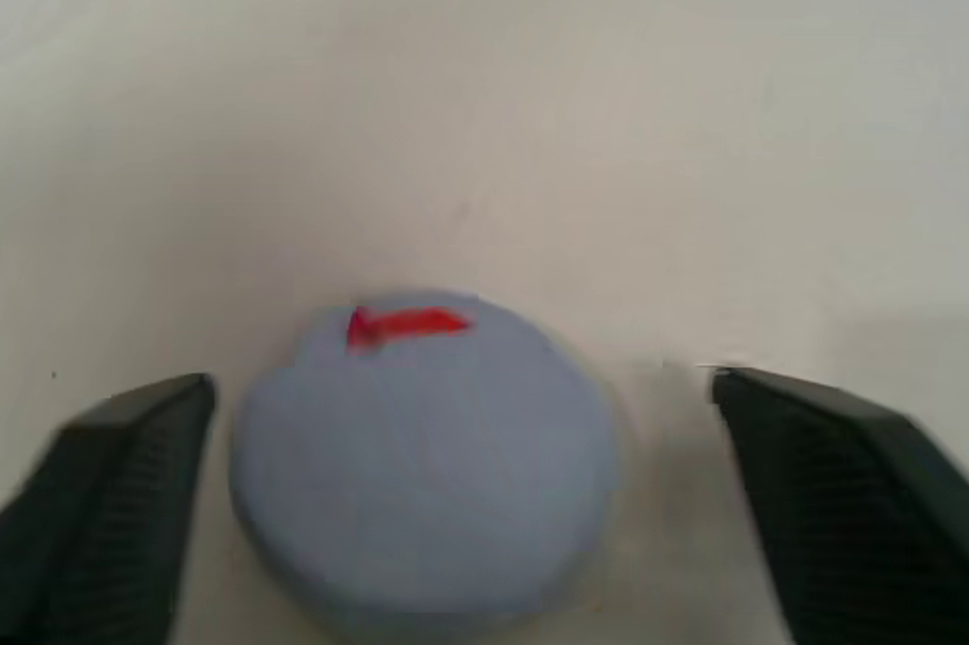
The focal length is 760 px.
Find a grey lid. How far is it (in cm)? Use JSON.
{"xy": [422, 462], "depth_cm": 9.0}
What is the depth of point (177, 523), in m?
0.082
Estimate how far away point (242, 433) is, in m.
0.097
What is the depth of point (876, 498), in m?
0.068
